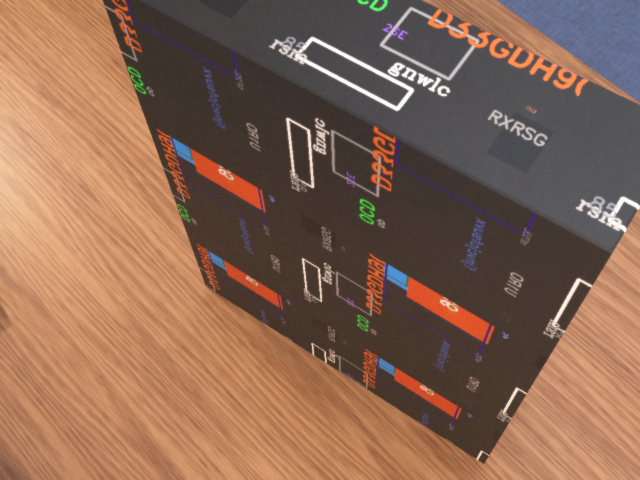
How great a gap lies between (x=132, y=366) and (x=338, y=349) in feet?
0.433

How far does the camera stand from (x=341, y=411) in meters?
0.510

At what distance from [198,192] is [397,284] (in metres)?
0.116

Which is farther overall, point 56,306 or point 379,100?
point 56,306

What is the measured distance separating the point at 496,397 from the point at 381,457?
0.120 metres

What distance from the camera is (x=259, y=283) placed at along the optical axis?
47.7 centimetres

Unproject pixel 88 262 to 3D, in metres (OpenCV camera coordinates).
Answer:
(-0.150, 0.015, 0.560)

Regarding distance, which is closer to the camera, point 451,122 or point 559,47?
point 451,122

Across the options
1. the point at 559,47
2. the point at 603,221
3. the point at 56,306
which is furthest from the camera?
the point at 559,47

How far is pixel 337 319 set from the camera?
0.446 m

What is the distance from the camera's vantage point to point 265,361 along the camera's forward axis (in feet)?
1.724

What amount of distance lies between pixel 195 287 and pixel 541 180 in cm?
32.5

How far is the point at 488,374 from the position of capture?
1.255 feet

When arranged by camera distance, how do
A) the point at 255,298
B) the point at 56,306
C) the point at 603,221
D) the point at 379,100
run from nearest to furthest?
the point at 603,221 < the point at 379,100 < the point at 255,298 < the point at 56,306

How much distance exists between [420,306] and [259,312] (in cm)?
17.5

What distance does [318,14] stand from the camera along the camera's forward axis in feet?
0.972

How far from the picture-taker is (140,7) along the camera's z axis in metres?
0.306

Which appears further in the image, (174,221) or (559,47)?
(559,47)

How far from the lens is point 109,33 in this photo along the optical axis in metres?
0.647

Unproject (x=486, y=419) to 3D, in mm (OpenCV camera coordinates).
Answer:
(83, 89, 431)

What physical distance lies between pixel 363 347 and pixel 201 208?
112mm

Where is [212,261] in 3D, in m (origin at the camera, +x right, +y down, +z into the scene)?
(-0.062, 0.012, 0.498)

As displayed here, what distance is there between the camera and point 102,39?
645mm
